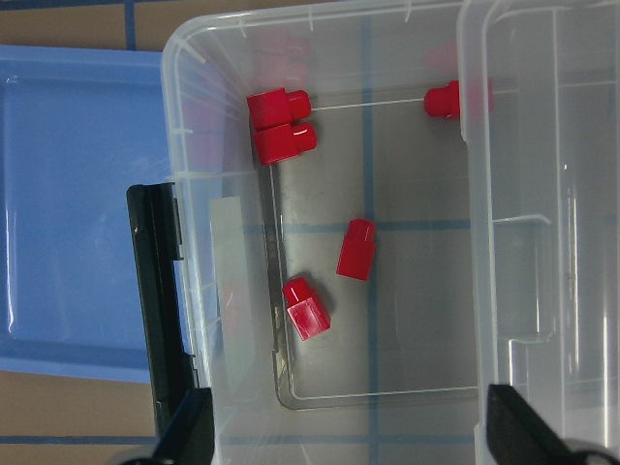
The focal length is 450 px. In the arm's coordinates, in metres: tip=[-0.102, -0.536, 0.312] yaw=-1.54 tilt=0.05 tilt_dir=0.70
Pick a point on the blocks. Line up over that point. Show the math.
Blocks: pixel (356, 249)
Going straight down, the gripper lands at: (336, 272)
Gap right in the image ~ 0.019 m
Gap up in the image ~ 0.021 m
Image right, in the arm's axes = (cos(yaw), sin(yaw)) = (cos(-1.54), sin(-1.54)) = (0.031, -1.000)
Image up, in the arm's axes = (-sin(yaw), cos(yaw)) = (1.000, 0.031)
Move = gap right * image right + gap up * image up = 0.019 * (0.031, -1.000) + 0.021 * (1.000, 0.031) = (0.022, -0.018) m
Goal = tip + move = (-0.102, -0.536) + (0.022, -0.018) = (-0.080, -0.554) m
Distance to move = sqrt(0.022**2 + (-0.018)**2) = 0.028 m
Lined up to begin with (within 0.02 m)? 0.028 >= 0.02, so no
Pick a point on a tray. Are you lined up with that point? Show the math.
Tray: pixel (78, 213)
Going straight down, the gripper lands at: (336, 272)
Gap right in the image ~ -0.272 m
Gap up in the image ~ 0.061 m
Image right, in the arm's axes = (cos(yaw), sin(yaw)) = (cos(-1.54), sin(-1.54)) = (0.031, -1.000)
Image up, in the arm's axes = (-sin(yaw), cos(yaw)) = (1.000, 0.031)
Move = gap right * image right + gap up * image up = -0.272 * (0.031, -1.000) + 0.061 * (1.000, 0.031) = (0.053, 0.274) m
Goal = tip + move = (-0.102, -0.536) + (0.053, 0.274) = (-0.049, -0.262) m
Distance to move = sqrt(0.053**2 + 0.274**2) = 0.279 m
Lined up (within 0.02 m)? 0.279 >= 0.02, so no
